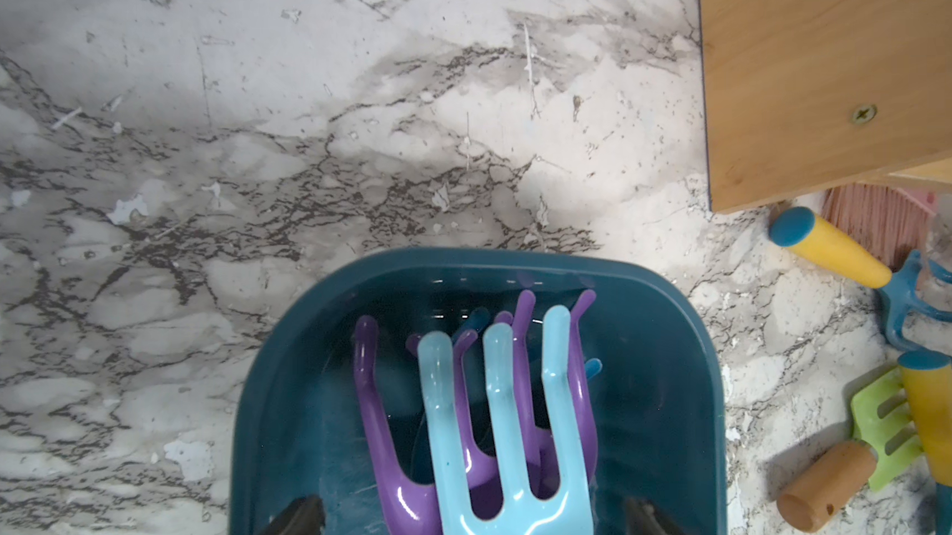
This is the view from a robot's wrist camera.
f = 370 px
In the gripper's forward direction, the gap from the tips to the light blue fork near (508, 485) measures 0.019 m.
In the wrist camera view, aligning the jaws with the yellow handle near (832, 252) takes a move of 0.235 m right and 0.008 m up.
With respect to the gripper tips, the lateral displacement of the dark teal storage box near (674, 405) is 0.087 m right.
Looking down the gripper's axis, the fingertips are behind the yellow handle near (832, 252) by 0.168 m.
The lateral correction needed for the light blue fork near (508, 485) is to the right.
